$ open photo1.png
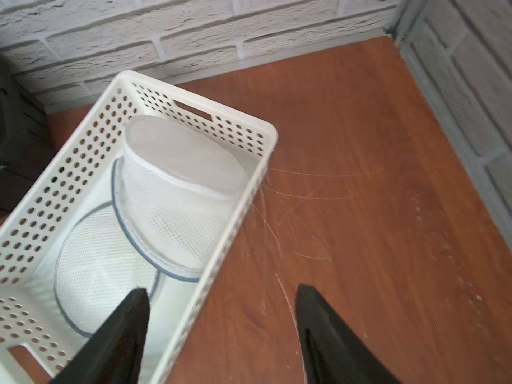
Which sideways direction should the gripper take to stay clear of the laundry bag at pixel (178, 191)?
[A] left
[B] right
B
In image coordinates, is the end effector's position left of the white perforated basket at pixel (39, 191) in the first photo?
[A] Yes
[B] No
B
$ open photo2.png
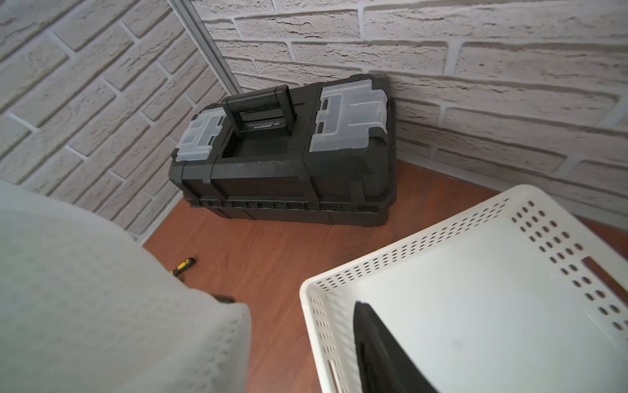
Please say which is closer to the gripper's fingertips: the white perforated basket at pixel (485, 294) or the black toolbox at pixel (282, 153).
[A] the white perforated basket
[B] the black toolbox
B
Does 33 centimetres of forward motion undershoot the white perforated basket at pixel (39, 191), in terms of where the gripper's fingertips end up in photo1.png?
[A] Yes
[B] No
B
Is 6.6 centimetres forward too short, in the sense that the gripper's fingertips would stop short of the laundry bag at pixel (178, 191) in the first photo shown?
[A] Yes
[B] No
A
